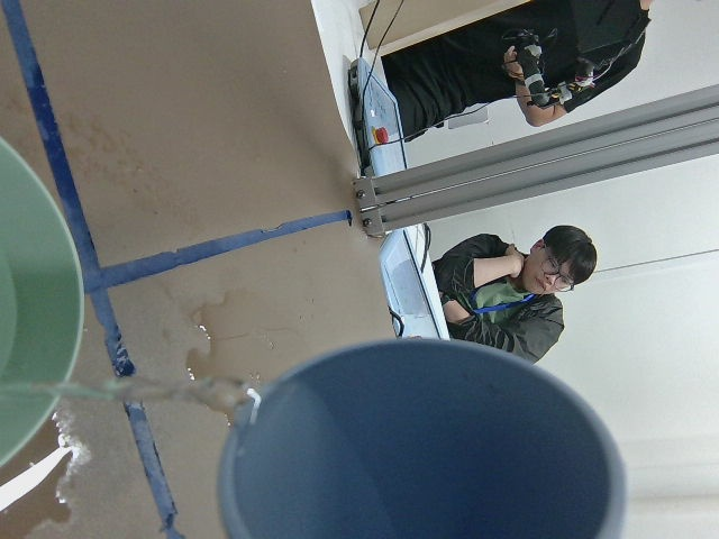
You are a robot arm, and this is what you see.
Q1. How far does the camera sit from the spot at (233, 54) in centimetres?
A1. 41.1cm

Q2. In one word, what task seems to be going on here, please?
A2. Pouring

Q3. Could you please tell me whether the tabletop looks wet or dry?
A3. Wet in places

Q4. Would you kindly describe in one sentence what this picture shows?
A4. A green container and a blue container are close to the camera over a brown table marked with blue tape and wet with spilled liquid, while a person in glasses and a dark jacket sits in the background near another person in black.

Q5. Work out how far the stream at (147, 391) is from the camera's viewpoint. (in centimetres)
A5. 25.9cm

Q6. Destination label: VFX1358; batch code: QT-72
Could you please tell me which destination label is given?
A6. The destination label is VFX1358.

